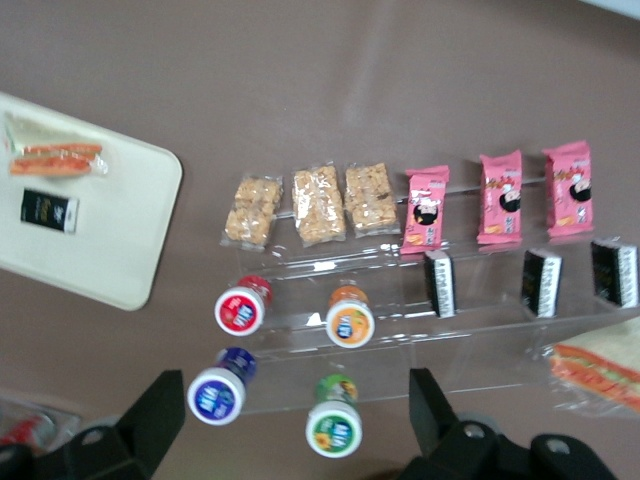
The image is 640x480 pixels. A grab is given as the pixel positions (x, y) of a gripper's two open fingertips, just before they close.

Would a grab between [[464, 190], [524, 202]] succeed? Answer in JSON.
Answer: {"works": true}

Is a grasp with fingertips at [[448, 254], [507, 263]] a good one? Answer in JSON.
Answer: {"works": false, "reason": "slips"}

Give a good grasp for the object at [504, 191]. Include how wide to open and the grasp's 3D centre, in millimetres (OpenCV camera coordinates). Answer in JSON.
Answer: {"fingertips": [[464, 209], [522, 193]], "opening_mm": 84, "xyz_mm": [240, -55, 544]}

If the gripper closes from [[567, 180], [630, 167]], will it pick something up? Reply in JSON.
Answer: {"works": false, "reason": "finger_hits_object"}

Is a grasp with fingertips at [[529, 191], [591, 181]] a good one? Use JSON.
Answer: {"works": true}

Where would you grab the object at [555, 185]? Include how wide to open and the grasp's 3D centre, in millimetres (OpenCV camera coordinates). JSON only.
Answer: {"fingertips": [[529, 205], [593, 200]], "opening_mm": 89, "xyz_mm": [335, -53, 541]}

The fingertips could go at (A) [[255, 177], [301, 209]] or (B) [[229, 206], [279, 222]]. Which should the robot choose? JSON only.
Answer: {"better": "B", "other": "slips"}

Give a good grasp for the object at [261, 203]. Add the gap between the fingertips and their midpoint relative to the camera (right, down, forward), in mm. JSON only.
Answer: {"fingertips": [[228, 204], [282, 219]], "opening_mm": 84, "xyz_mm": [-103, -43, 575]}

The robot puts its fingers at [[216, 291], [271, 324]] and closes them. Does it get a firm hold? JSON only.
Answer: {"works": true}

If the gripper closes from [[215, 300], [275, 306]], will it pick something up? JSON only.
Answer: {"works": true}

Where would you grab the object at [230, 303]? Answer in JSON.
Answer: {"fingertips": [[221, 285], [270, 325]]}

